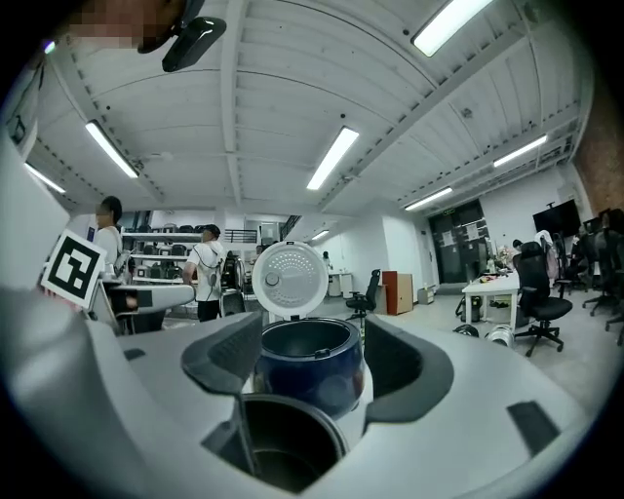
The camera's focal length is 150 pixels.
[request] Let me check the distance from the point at [278, 307] to the point at [188, 233]. Measure in feet.
[reply] 9.4
[request] nearer the camera? the cooker seen at [310, 375] or the point at [380, 195]
Write "missing" for anything that's not in the picture.
[reply] cooker seen at [310, 375]
[request] The point at [310, 213] and the point at [262, 180]: which is further from the camera?
[reply] point at [310, 213]
